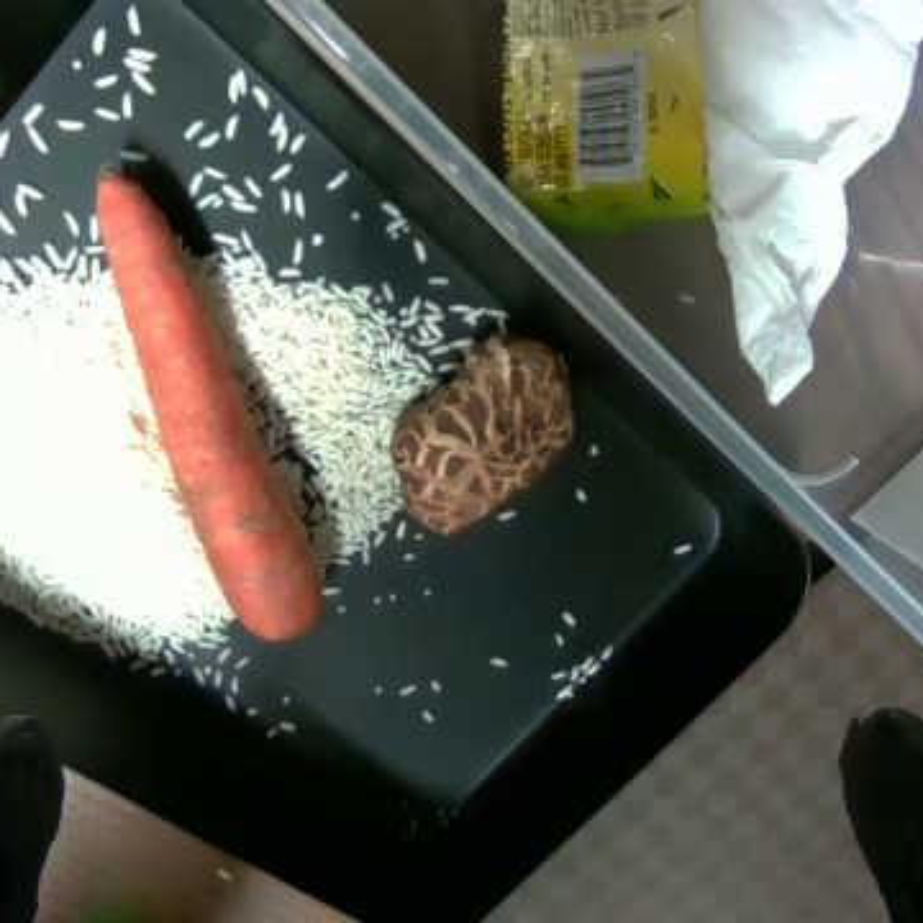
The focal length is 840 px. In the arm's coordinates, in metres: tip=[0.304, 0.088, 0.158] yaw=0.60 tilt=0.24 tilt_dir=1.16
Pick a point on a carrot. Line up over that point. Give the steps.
Carrot: pixel (247, 521)
Where the gripper would land: (338, 398)
Gap right in the image ~ -0.027 m
Gap up in the image ~ -0.027 m
Image right, in the arm's axes = (cos(yaw), sin(yaw)) = (cos(0.60), sin(0.60)) = (0.825, 0.565)
Image up, in the arm's axes = (-sin(yaw), cos(yaw)) = (-0.565, 0.825)
Move = gap right * image right + gap up * image up = -0.027 * (0.825, 0.565) + (-0.027) * (-0.565, 0.825) = (-0.007, -0.038) m
Target = tip + move = (0.304, 0.088) + (-0.007, -0.038) = (0.297, 0.050) m
Distance to move = sqrt((-0.007)**2 + (-0.038)**2) = 0.039 m
Lined up to begin with (within 0.02 m)? 0.039 >= 0.02, so no
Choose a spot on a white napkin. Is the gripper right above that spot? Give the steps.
White napkin: pixel (811, 60)
Where the gripper would land: (338, 398)
Gap right in the image ~ 0.126 m
Gap up in the image ~ 0.093 m
Image right, in the arm's axes = (cos(yaw), sin(yaw)) = (cos(0.60), sin(0.60)) = (0.825, 0.565)
Image up, in the arm's axes = (-sin(yaw), cos(yaw)) = (-0.565, 0.825)
Move = gap right * image right + gap up * image up = 0.126 * (0.825, 0.565) + 0.093 * (-0.565, 0.825) = (0.051, 0.148) m
Target = tip + move = (0.304, 0.088) + (0.051, 0.148) = (0.355, 0.236) m
Distance to move = sqrt(0.051**2 + 0.148**2) = 0.157 m
Lined up (within 0.02 m)? 0.157 >= 0.02, so no
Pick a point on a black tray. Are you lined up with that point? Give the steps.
Black tray: pixel (401, 811)
Where the gripper would land: (338, 398)
Gap right in the image ~ 0.018 m
Gap up in the image ~ -0.160 m
Image right, in the arm's axes = (cos(yaw), sin(yaw)) = (cos(0.60), sin(0.60)) = (0.825, 0.565)
Image up, in the arm's axes = (-sin(yaw), cos(yaw)) = (-0.565, 0.825)
Move = gap right * image right + gap up * image up = 0.018 * (0.825, 0.565) + (-0.160) * (-0.565, 0.825) = (0.105, -0.122) m
Target = tip + move = (0.304, 0.088) + (0.105, -0.122) = (0.409, -0.034) m
Distance to move = sqrt(0.105**2 + (-0.122)**2) = 0.161 m
Lined up (within 0.02 m)? 0.161 >= 0.02, so no
